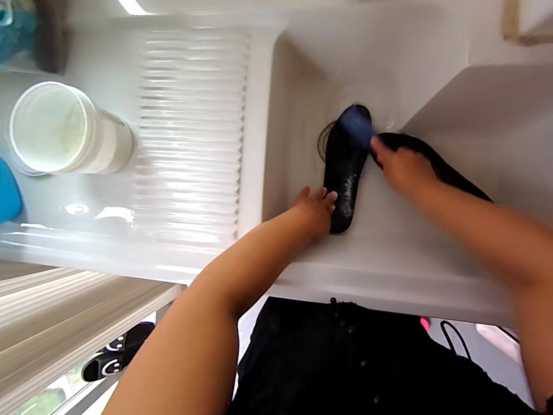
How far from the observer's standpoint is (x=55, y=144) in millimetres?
403

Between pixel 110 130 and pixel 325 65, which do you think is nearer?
pixel 110 130

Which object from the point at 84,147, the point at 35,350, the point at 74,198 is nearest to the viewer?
the point at 84,147

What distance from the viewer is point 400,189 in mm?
464

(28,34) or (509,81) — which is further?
(509,81)

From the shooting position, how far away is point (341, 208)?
21.90 inches

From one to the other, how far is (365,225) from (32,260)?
67.0cm

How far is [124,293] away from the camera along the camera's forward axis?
849 millimetres

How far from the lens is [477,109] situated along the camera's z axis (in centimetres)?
50.9

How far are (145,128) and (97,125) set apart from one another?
0.286ft

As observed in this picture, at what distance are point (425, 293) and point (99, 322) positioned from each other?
898 mm

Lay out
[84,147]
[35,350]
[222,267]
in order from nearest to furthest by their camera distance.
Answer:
[222,267] → [84,147] → [35,350]

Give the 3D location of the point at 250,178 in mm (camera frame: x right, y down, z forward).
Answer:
(-43, -47, 417)

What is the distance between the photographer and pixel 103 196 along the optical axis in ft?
1.598

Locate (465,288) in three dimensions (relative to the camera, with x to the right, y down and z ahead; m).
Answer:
(0.267, 0.114, 0.357)

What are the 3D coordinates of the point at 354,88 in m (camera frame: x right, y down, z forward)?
(0.165, -0.251, 0.537)

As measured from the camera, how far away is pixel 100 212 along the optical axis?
551 mm

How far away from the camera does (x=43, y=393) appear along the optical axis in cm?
65.2

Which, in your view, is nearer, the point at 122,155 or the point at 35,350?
the point at 122,155

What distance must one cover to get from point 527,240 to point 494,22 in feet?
0.862

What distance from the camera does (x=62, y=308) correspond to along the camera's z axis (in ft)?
2.245

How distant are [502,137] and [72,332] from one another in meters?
1.132

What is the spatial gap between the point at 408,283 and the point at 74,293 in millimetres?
853
